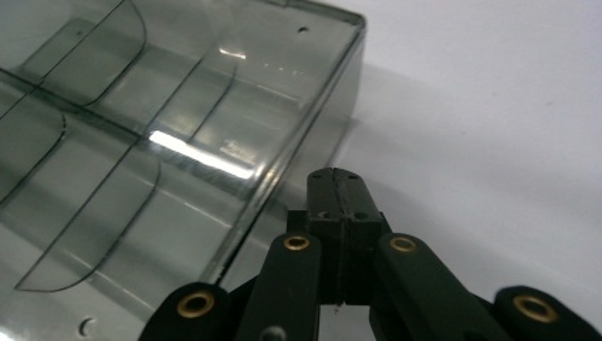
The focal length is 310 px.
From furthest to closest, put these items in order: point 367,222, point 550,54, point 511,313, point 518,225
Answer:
point 550,54
point 518,225
point 367,222
point 511,313

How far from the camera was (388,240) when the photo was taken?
0.070m

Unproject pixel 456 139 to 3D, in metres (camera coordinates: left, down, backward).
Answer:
(-0.065, -0.013, -0.129)

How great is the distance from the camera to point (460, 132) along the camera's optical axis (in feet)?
0.426

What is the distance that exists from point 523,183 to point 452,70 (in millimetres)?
60

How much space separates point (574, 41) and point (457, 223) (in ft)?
0.363

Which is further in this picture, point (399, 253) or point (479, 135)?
point (479, 135)

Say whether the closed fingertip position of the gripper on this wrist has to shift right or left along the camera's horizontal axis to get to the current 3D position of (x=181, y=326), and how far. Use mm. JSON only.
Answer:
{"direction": "left", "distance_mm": 28}

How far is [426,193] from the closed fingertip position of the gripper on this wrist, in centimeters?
4.1

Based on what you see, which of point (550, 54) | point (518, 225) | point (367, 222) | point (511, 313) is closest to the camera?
point (511, 313)

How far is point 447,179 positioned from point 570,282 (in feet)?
0.165

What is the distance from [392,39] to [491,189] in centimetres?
8.7

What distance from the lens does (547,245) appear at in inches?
4.27

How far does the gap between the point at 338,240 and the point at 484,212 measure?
0.234 feet

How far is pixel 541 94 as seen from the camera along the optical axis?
5.28 inches

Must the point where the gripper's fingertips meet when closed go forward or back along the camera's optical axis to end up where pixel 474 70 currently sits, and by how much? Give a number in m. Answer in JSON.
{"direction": "forward", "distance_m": 0.031}

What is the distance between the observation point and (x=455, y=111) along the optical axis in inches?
5.30

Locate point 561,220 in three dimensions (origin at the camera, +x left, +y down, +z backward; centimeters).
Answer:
(-9.5, 1.8, -11.1)

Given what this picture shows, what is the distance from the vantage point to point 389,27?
0.523ft

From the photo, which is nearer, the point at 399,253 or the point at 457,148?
the point at 399,253

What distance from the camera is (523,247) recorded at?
0.109 meters

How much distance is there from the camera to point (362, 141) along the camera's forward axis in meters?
0.133

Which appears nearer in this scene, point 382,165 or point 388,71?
point 382,165

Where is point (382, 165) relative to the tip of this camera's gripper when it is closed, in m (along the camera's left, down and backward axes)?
(-0.025, -0.009, -0.015)

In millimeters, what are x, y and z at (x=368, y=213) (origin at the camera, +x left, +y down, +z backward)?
(-17, 11, -77)

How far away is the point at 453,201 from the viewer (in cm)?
11.8
